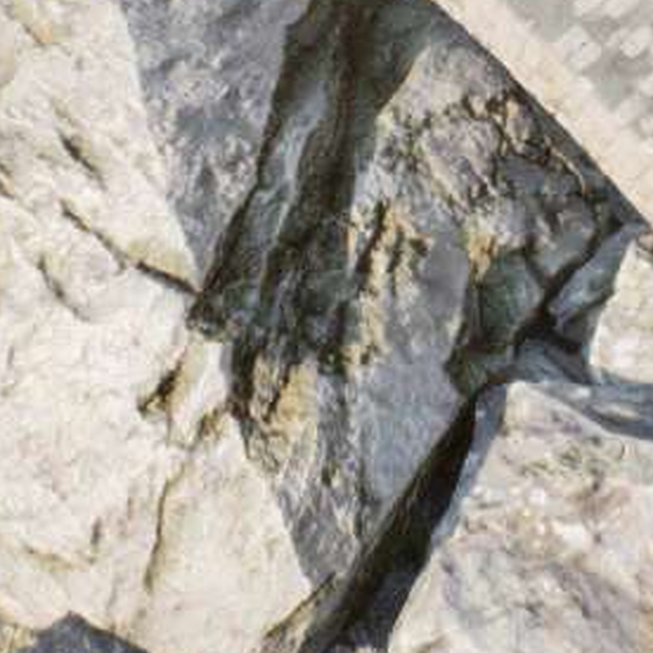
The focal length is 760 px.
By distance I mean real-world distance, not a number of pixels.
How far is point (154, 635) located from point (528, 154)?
964cm

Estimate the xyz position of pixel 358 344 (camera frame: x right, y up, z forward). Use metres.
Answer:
(0.49, -0.17, 11.54)

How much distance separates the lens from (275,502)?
10582 millimetres

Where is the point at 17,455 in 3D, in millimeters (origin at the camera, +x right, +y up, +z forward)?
(-4739, -1824, 12619)

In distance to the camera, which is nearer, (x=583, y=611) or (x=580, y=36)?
(x=583, y=611)

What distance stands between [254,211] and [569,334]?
5911mm

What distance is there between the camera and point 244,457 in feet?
35.5

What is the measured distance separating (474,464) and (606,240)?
5.09 metres

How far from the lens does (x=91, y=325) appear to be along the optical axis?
38.8 ft

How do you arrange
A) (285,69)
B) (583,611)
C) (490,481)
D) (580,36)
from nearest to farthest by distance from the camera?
(583,611) → (490,481) → (580,36) → (285,69)

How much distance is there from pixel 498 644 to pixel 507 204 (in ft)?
21.6

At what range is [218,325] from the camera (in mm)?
11257

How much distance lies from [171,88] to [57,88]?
2509 millimetres

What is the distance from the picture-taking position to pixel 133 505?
1177cm

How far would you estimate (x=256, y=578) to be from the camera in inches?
429

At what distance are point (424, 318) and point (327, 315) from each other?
4.87 ft

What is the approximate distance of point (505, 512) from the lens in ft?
35.5

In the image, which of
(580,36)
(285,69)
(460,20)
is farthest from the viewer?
(460,20)

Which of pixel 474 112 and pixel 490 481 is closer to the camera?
pixel 490 481

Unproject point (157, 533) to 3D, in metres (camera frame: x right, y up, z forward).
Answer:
(-2.38, -2.77, 11.82)

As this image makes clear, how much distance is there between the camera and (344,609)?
1123 centimetres

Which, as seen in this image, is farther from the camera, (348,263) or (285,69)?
(285,69)

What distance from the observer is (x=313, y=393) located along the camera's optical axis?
1109cm
